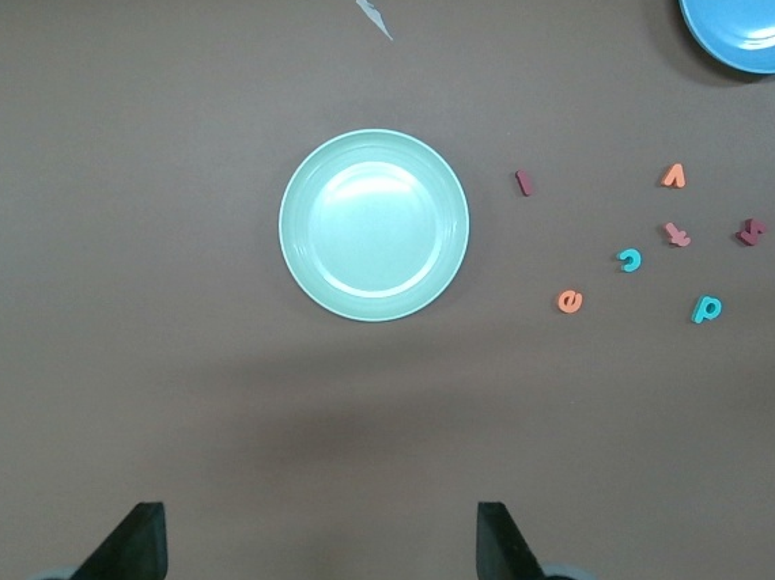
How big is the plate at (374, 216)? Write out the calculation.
Physical size ≈ 19.8 cm
Edge pixels: (373, 129), (373, 321)
Size in the image = 321 − 129 = 192 px
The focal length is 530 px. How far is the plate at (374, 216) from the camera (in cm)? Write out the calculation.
Depth = focal length × physical size / size in the image = 530 × 19.8 / 192 = 54.7 cm
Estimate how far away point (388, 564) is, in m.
0.63
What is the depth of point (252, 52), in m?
0.54
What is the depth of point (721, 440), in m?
0.61
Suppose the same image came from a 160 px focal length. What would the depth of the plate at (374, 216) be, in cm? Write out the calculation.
Depth = focal length × physical size / size in the image = 160 × 19.8 / 192 = 16.5 cm
